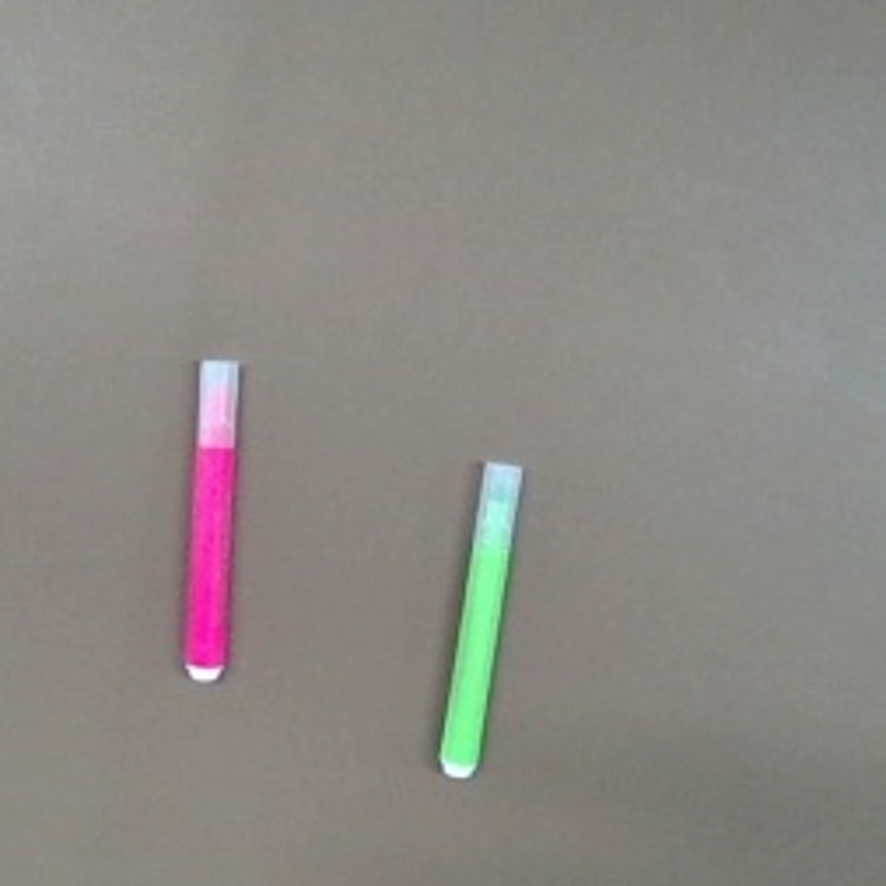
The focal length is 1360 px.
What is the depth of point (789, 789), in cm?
57.1
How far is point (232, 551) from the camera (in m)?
0.565
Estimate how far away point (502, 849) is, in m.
0.574
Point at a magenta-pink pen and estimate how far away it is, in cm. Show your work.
Location: (218, 376)
Endpoints: (205, 681), (219, 363)
Size in pixels = sqrt((219 - 205)^2 + (681 - 363)^2) = 318 px
Actual size: about 13.2 cm
Distance from the camera = focal length * actual size / size in pixels = 1360 * 13.2 / 318 = 56.5 cm
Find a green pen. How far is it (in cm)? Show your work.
Location: (499, 481)
Endpoints: (458, 775), (503, 463)
Size in pixels = sqrt((503 - 458)^2 + (775 - 463)^2) = 315 px
Actual size: about 13.0 cm
Distance from the camera = focal length * actual size / size in pixels = 1360 * 13.0 / 315 = 56.1 cm
